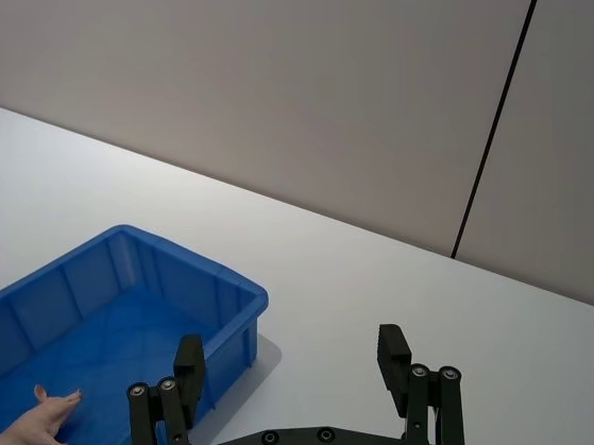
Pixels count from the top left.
The z-distance from the camera to the spot at pixel (326, 136) is 50 cm.
Relative to the camera, the spot at pixel (169, 65) sits at a depth of 57 cm.
Along the camera's viewing axis, the spot at pixel (293, 185) is 56 cm out.
Of the spot at pixel (499, 50) and the spot at pixel (87, 229), the more distant from the viewpoint is the spot at pixel (87, 229).
Relative to the camera, the spot at pixel (385, 6) sits at a depth of 40 cm.
The spot at pixel (151, 144) sits 67 cm from the camera.
